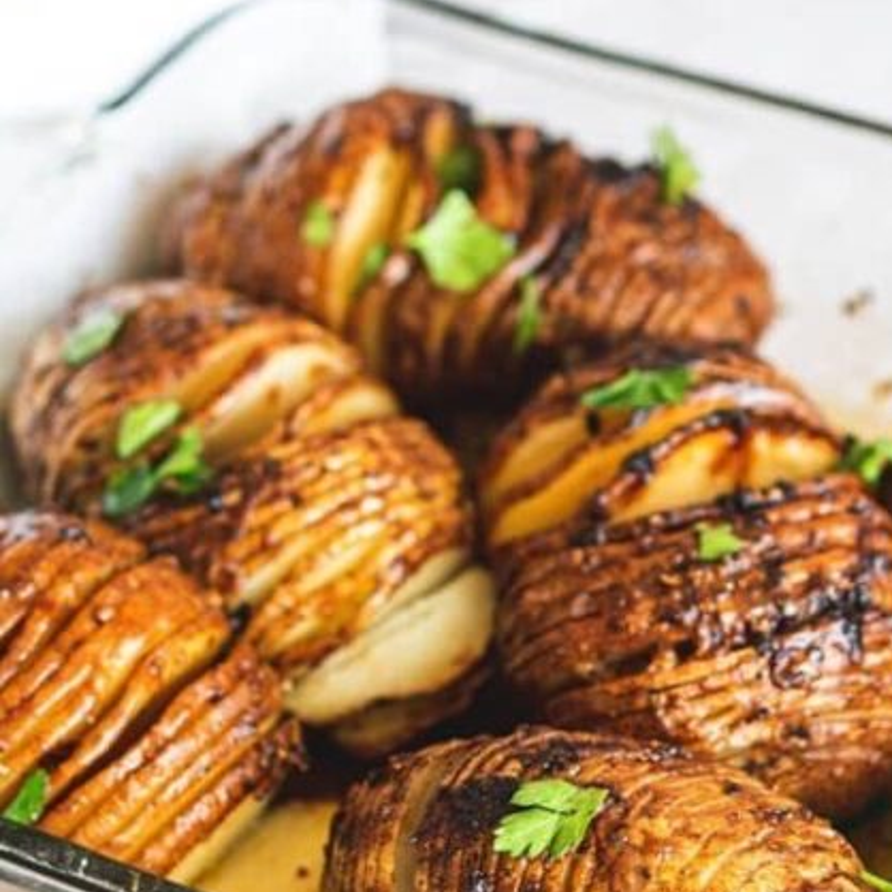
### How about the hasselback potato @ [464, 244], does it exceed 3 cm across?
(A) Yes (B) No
A

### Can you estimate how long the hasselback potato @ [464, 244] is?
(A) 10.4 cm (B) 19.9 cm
A

